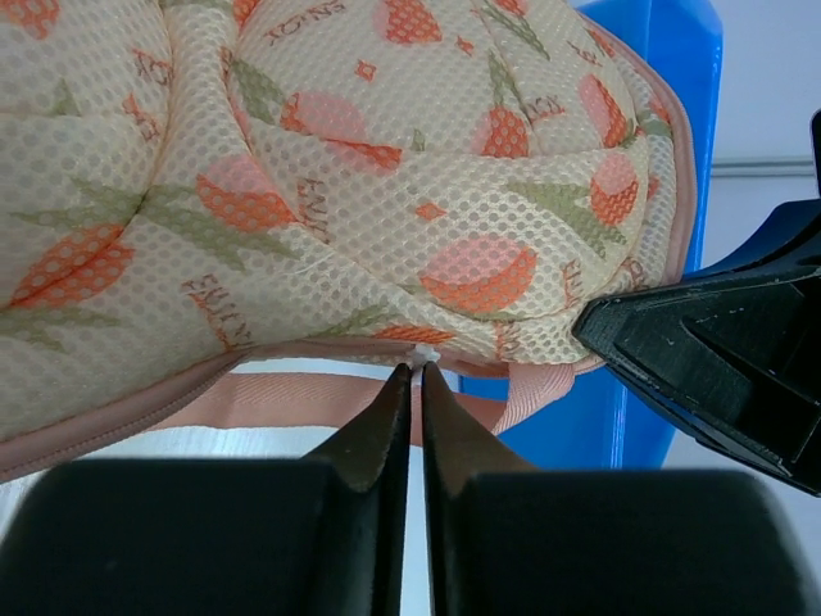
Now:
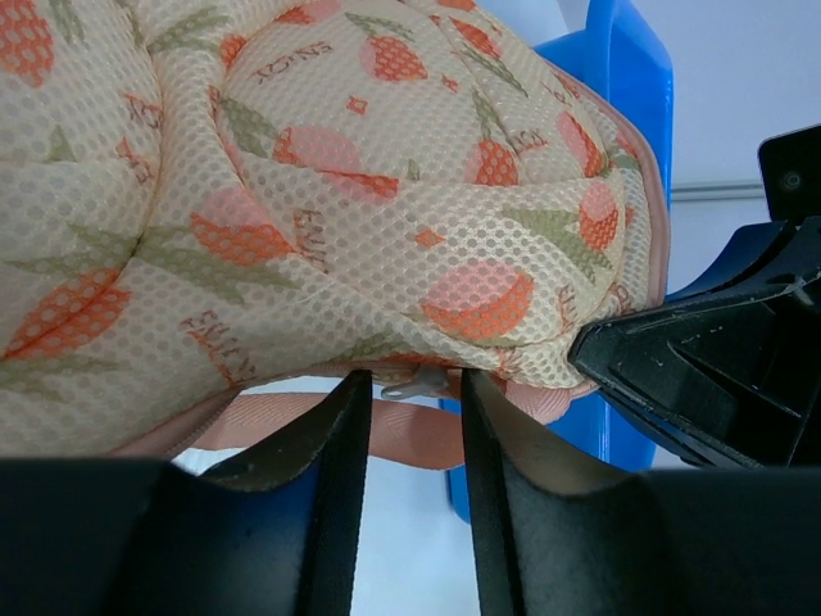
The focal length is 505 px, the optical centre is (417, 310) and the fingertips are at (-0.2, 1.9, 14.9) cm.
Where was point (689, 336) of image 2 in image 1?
[705, 316]
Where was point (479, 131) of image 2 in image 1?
[491, 98]
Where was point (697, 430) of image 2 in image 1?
[704, 412]
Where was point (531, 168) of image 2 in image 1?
[544, 138]
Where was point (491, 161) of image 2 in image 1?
[502, 130]
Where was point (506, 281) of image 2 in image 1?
[507, 256]
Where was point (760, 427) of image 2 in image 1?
[774, 408]
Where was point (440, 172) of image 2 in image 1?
[446, 142]
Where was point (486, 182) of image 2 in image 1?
[494, 153]
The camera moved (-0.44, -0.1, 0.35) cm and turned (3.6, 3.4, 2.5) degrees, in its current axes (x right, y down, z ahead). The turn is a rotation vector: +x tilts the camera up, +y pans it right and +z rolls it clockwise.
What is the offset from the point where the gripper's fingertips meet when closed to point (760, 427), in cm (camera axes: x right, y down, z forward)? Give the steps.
Match in image 1: (774, 408)
Lens distortion: small
Without the rotation = (774, 408) rotated by (-3.6, -3.4, -2.5) degrees = (739, 422)
Disparity in x = 739 - 760 = -21 px
Pixels from centre = 739 - 417 = 322 px
Depth = (focal length * move right - pixels from centre * move ahead) / disparity = (505 * (-0.44) - 322 * 0.35) / (-21) = (-222.2 - 112.7) / (-21) = -334.9 / (-21) = 15.9 cm
Right of the camera: about 10.9 cm
Down from the camera: about 3.8 cm
From the fingertips = (right, down, depth) - fingertips = (10.9, 3.8, 15.9) - (-0.2, 1.9, 14.9) = (11.1, 1.9, 1.0) cm
Between the fingers? no
